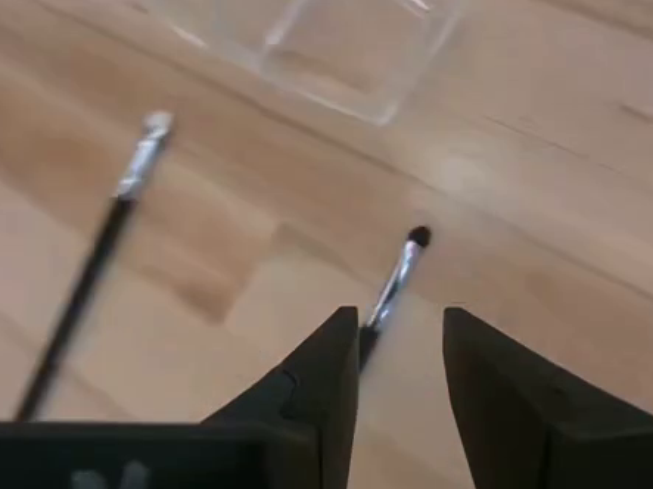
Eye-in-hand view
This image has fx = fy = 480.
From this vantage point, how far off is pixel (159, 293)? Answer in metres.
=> 0.179 m.
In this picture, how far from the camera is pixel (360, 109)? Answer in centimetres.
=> 17.0 cm.
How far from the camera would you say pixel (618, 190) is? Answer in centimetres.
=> 14.3 cm.
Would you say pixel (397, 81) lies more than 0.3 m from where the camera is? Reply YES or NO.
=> NO.
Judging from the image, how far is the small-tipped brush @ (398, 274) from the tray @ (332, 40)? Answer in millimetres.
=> 91 mm.
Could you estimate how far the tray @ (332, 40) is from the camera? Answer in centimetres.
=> 17.8 cm.
